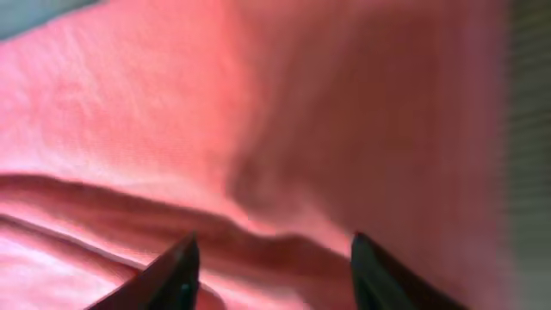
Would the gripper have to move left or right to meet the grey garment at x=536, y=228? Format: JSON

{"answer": "right"}

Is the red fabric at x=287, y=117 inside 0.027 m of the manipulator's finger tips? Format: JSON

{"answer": false}

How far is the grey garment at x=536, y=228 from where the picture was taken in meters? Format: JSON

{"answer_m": 0.092}

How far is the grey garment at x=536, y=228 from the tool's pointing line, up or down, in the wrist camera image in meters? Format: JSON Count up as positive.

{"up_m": 0.011}

